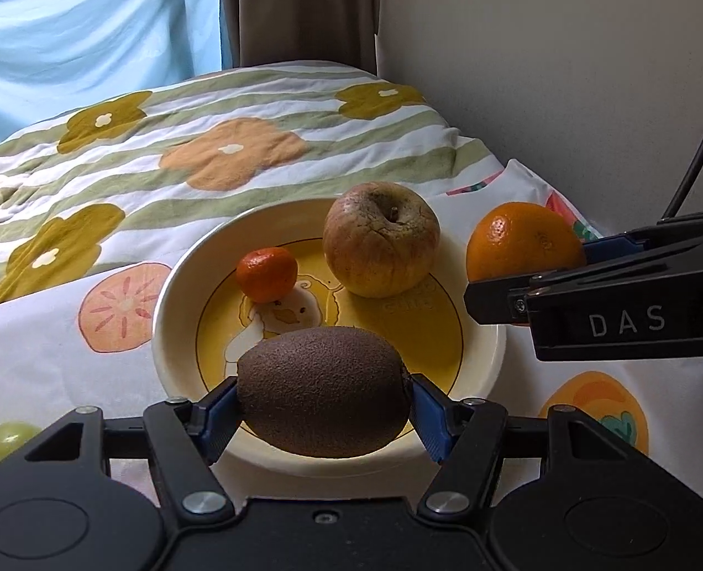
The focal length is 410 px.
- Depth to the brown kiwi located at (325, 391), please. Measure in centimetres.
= 12.2
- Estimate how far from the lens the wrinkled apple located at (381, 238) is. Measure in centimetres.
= 21.9
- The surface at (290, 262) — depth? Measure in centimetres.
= 24.6
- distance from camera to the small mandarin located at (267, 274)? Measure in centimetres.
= 24.0
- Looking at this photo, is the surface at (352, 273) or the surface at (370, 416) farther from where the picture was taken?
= surface at (352, 273)
